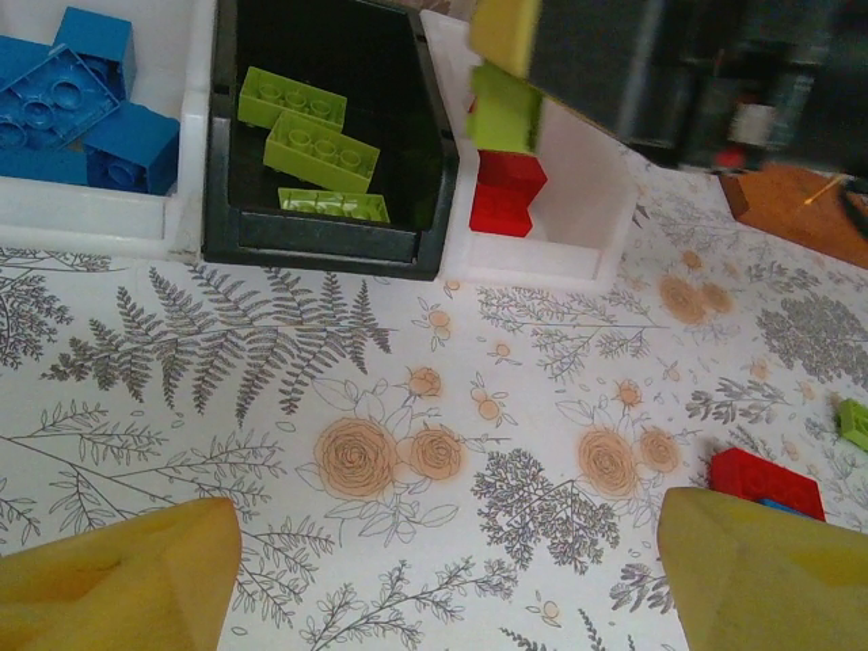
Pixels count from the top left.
Q1. If the blue brick located at (x=101, y=40) were slid left in the camera's view with the gripper held still, would the two get closer?
A1. no

Q2. Would the left-right distance between the lime green brick located at (x=505, y=118) and the blue brick located at (x=101, y=40) start shrinking if the lime green brick located at (x=505, y=118) rolled toward the left of the picture?
A2. yes

